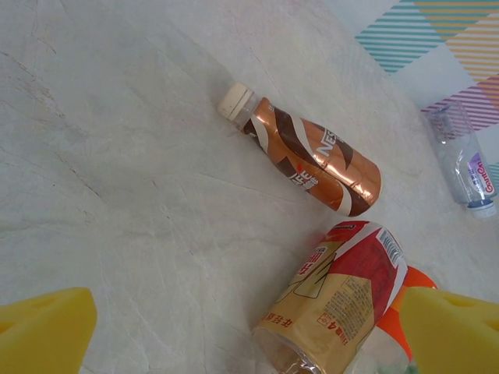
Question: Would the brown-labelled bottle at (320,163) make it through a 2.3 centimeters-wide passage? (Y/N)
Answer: N

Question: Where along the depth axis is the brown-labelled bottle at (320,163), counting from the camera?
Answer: approximately 26.0 centimeters

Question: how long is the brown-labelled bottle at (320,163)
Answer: approximately 16.2 centimeters

